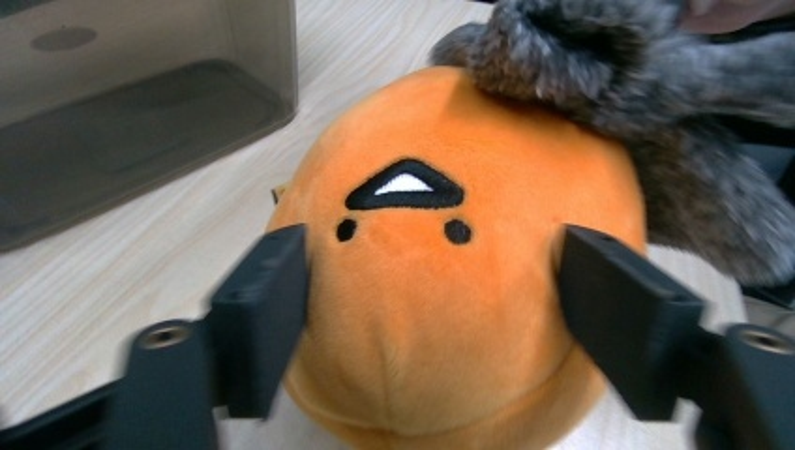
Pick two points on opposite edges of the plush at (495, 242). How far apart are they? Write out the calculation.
True size ≈ 12.6 cm
Edge pixels: (287, 390), (697, 99)
Apparent size = sqrt((697 - 287)^2 + (390 - 99)^2) = 503 px
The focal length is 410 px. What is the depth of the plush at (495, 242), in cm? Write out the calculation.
Distance = focal length * true size / apparent size = 410 * 12.6 / 503 = 10.3 cm
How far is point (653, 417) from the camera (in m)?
0.07
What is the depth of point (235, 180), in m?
0.24
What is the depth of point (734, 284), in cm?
20.2
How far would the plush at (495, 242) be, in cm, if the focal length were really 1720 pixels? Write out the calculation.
Distance = focal length * true size / apparent size = 1720 * 12.6 / 503 = 43.1 cm
